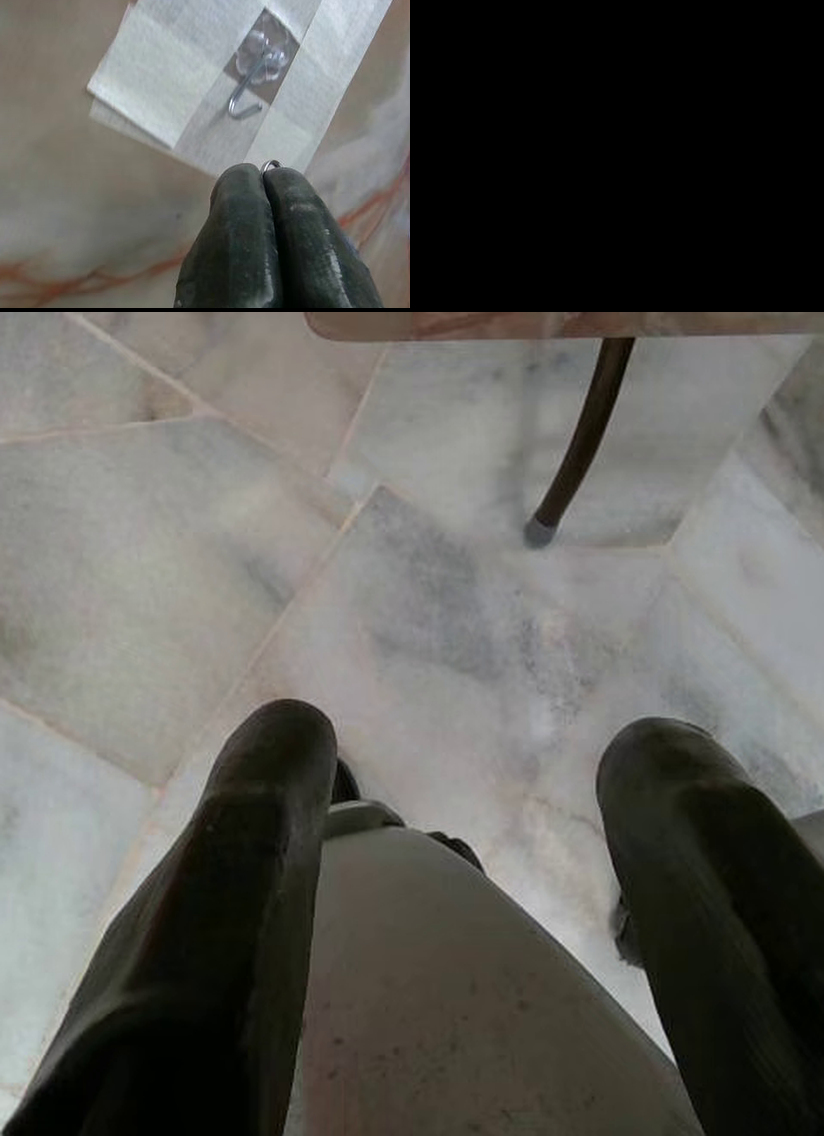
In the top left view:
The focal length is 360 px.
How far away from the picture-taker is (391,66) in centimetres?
16.2

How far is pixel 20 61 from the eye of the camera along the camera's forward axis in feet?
0.308

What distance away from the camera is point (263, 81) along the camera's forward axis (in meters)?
0.130

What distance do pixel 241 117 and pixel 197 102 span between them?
2.0 centimetres

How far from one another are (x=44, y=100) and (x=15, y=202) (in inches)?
1.22

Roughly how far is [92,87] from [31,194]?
1.41 inches

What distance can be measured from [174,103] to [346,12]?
79mm

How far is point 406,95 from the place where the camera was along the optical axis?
175 mm

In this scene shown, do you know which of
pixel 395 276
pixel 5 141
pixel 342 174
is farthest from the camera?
pixel 395 276

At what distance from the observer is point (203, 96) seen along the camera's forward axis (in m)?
0.121

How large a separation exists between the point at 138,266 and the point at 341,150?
105 millimetres

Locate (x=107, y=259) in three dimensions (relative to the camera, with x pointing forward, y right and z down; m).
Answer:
(0.126, -0.034, 0.037)

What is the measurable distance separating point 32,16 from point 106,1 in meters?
0.019

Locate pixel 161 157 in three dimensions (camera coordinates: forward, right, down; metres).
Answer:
(0.122, -0.015, 0.001)

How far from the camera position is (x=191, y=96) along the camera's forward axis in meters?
0.119

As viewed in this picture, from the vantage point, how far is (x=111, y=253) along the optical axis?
0.126 m

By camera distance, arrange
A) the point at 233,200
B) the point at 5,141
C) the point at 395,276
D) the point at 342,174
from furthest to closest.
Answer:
1. the point at 395,276
2. the point at 342,174
3. the point at 5,141
4. the point at 233,200

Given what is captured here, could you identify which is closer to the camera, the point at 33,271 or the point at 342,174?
the point at 33,271

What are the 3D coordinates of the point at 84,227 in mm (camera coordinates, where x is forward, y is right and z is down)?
(118, -39, 24)

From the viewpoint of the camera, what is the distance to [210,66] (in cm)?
11.8

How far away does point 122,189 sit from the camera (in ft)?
0.391

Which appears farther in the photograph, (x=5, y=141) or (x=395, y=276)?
(x=395, y=276)

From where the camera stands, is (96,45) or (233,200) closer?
(233,200)
